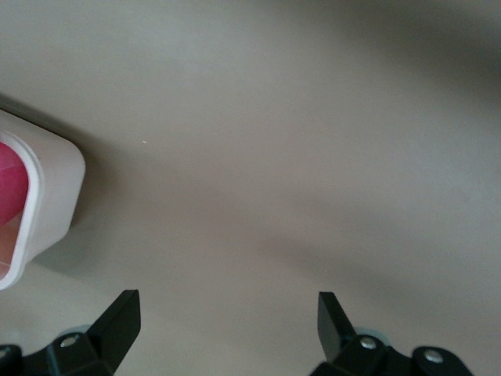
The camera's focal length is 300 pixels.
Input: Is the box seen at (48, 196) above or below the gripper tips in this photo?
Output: above
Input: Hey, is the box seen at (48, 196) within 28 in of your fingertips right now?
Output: yes
